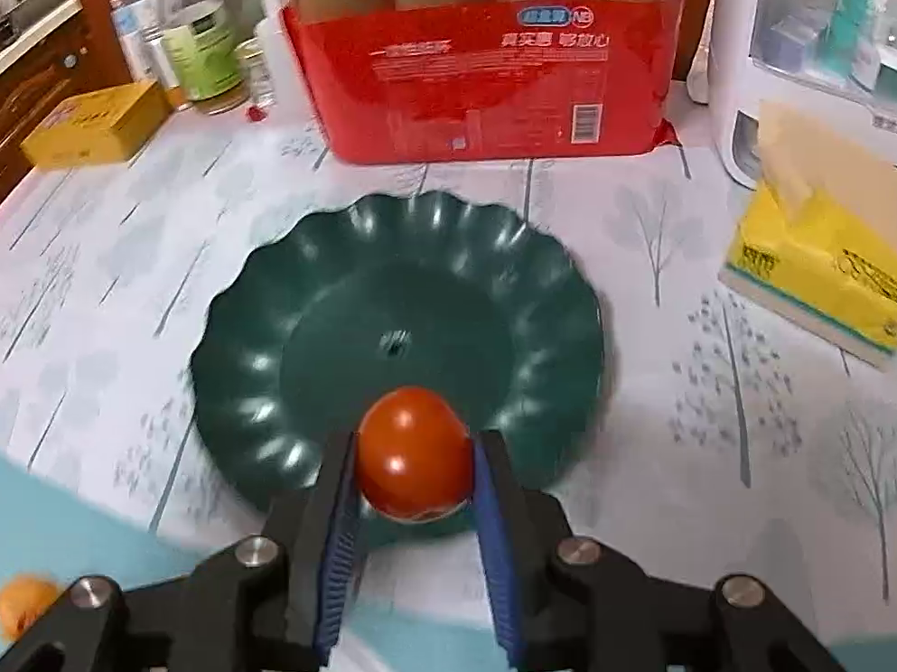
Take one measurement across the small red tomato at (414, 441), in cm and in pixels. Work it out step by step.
Actual size ≈ 3.0 cm
Opposite edges: (414, 387), (414, 520)
Size in the image = 520 - 387 = 133 px
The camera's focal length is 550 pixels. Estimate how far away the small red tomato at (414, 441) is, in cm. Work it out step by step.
Depth = focal length × actual size / size in the image = 550 × 3.0 / 133 = 12.4 cm
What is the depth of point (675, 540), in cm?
23.6
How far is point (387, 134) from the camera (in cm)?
42.1
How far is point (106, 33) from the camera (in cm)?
61.2
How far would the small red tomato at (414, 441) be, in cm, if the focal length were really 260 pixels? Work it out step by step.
Depth = focal length × actual size / size in the image = 260 × 3.0 / 133 = 5.9 cm
